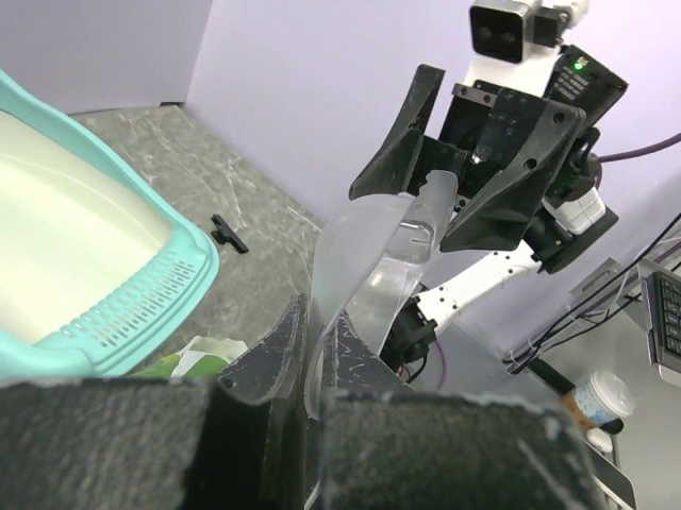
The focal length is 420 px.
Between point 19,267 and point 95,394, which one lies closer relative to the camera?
point 95,394

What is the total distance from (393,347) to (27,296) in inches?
20.24

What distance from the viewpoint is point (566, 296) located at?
2.754 feet

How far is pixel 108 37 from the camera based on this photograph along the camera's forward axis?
2.559ft

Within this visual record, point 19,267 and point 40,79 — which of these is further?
point 40,79

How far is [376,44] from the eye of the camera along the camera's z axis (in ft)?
2.63

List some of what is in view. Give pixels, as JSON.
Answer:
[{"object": "clear plastic scoop", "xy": [367, 250]}]

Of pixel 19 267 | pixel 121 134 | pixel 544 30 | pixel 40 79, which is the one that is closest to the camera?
pixel 544 30

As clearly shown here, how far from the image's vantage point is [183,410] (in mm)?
33

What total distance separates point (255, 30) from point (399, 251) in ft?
2.91

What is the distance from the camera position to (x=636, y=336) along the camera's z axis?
0.85m

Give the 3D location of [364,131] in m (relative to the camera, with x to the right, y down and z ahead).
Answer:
(0.054, -0.269, 0.884)

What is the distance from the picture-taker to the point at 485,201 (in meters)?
0.26

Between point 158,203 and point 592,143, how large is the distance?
0.53 metres

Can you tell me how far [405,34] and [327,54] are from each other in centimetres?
16.9

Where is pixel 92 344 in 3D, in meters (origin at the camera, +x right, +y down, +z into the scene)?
(-0.256, 0.090, 0.428)

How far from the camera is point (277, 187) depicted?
97.9cm

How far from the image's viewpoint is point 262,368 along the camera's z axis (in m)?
0.09
